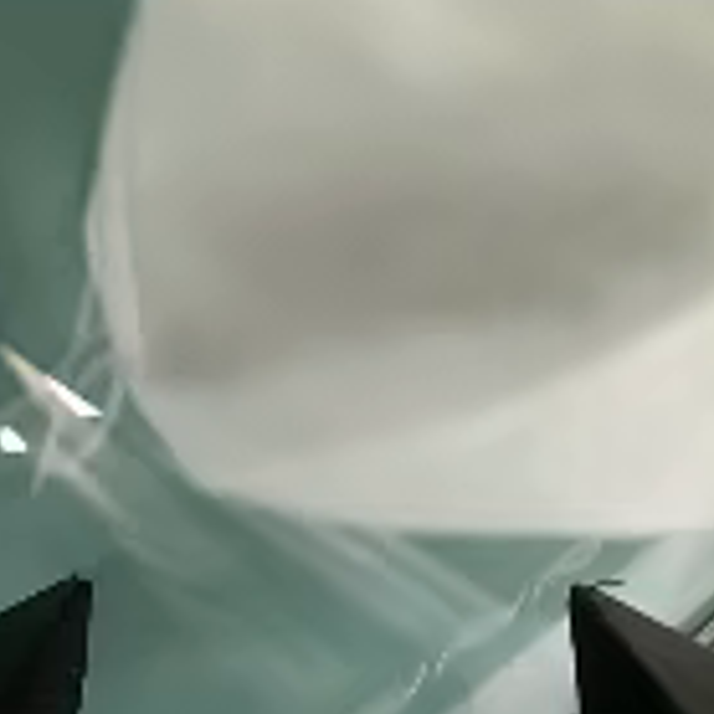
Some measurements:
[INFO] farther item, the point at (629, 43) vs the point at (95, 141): the point at (629, 43)
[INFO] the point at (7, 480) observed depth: 6.9 inches
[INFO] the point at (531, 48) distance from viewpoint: 8.7 inches
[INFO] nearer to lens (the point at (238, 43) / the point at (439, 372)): the point at (238, 43)
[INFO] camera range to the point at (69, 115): 6.5 inches
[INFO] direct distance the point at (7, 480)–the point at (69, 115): 2.0 inches
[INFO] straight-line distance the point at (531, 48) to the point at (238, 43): 2.5 inches
